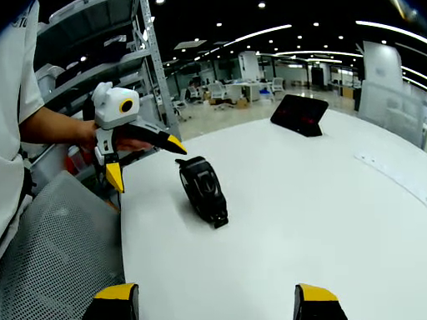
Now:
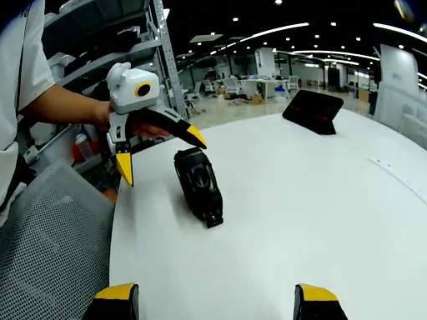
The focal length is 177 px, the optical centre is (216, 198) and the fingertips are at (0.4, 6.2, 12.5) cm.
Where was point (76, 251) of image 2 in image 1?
[86, 261]
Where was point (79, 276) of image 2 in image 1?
[92, 285]
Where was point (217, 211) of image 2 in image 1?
[222, 213]
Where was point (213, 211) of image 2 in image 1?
[218, 213]
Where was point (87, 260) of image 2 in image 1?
[98, 269]
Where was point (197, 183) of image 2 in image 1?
[204, 189]
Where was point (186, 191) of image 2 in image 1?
[193, 197]
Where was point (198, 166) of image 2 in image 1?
[204, 173]
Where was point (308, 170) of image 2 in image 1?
[299, 171]
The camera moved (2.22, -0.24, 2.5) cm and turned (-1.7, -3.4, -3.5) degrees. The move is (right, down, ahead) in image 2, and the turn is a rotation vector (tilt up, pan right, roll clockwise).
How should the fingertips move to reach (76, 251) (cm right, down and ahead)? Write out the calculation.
In image 1: (86, 261)
Lens distortion: too large to triangulate
Depth by eye ≈ 19.7 cm
Right of the camera ≈ -21.4 cm
Down from the camera ≈ 8.0 cm
Offset = (right, down, depth) − fingertips = (-21.4, 8.0, 19.7) − (0.4, 6.2, 12.5) = (-21.8, 1.8, 7.2) cm
Between the fingers? no
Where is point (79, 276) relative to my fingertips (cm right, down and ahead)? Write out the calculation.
In image 1: (92, 285)
Lens distortion: too large to triangulate
Depth by eye ≈ 17.8 cm
Right of the camera ≈ -19.7 cm
Down from the camera ≈ 11.1 cm
Offset = (right, down, depth) − fingertips = (-19.7, 11.1, 17.8) − (0.4, 6.2, 12.5) = (-20.1, 4.9, 5.3) cm
Between the fingers? no
